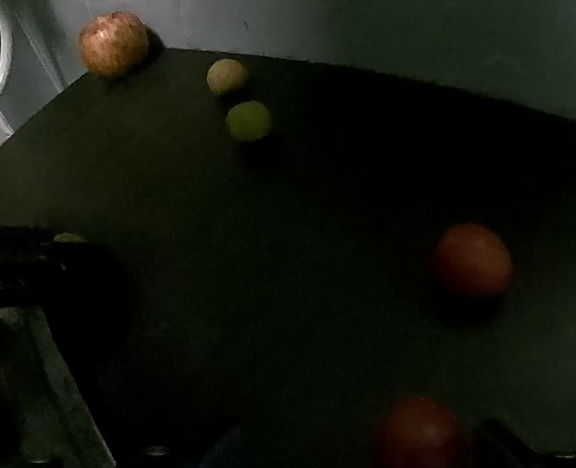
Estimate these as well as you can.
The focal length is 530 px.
Input: Report the point-to-point distance between the red fruit @ [422, 440] and point [540, 252].
Output: 4.3 inches
Input: Tell me the distance between the camera and the red fruit @ [422, 440].
Output: 5.8 inches
Input: please estimate depth for point [517, 281]
Output: 8.1 inches
